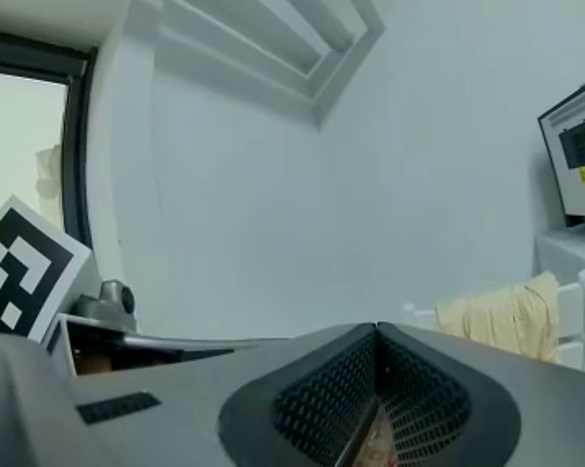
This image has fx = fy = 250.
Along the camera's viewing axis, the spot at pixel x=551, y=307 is 24cm out.
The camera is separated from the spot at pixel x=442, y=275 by 103cm.
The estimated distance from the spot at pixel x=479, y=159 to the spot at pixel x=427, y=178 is 26cm.
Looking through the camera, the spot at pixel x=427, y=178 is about 100cm away.
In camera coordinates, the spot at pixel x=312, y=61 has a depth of 127cm.
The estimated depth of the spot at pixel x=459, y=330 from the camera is 34cm.
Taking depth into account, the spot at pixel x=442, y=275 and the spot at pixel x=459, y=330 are 81cm apart.
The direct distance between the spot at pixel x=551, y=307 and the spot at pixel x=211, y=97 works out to 108cm.
